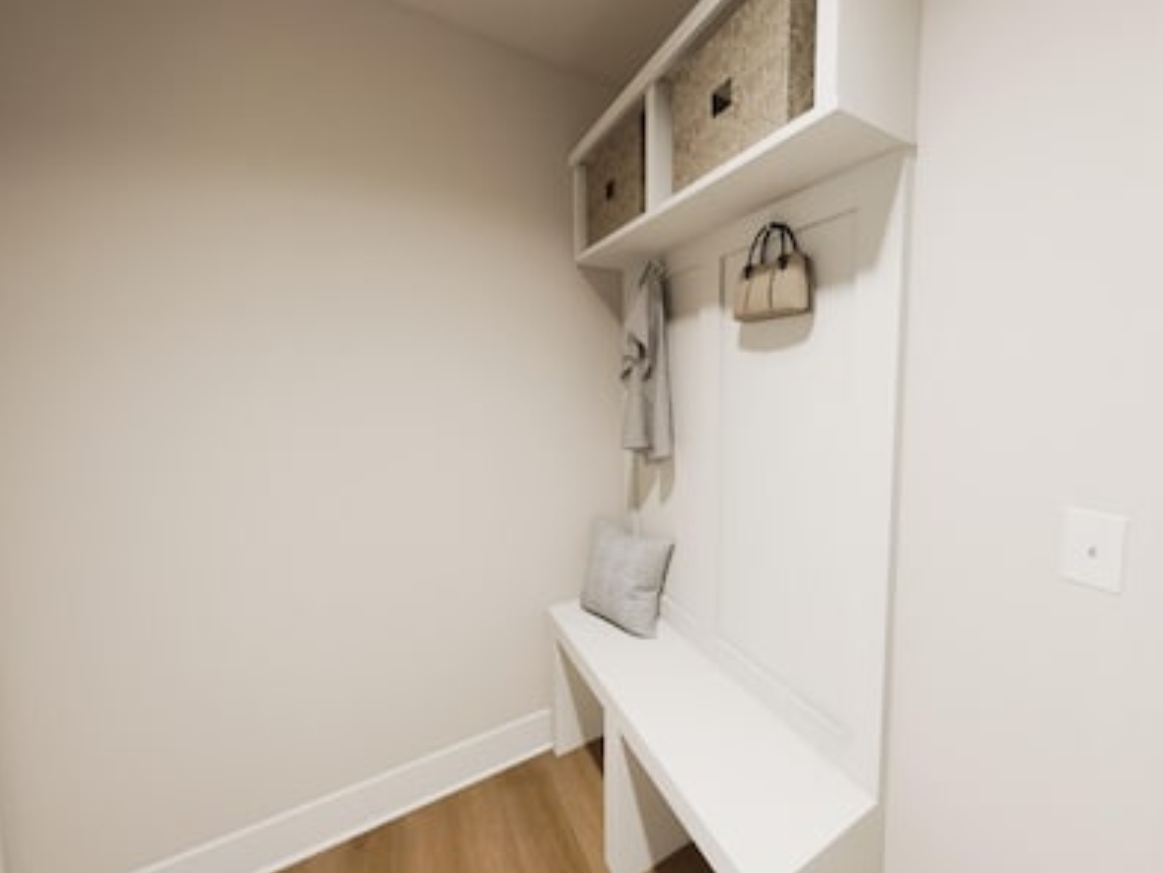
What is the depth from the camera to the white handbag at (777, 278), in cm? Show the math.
Edges: (772, 221), (772, 320)
Real size parallel to the image plane ≈ 24.2 cm
Size in the image = 320 - 221 = 99 px
Focal length ≈ 550 px
Distance from the camera = focal length × real size / size in the image = 550 × 24.2 / 99 = 134.4 cm
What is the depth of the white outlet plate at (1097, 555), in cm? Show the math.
Edges: (1094, 509), (1094, 589)
Real size parallel to the image plane ≈ 12.8 cm
Size in the image = 589 - 509 = 80 px
Distance from the camera = focal length × real size / size in the image = 550 × 12.8 / 80 = 88.0 cm
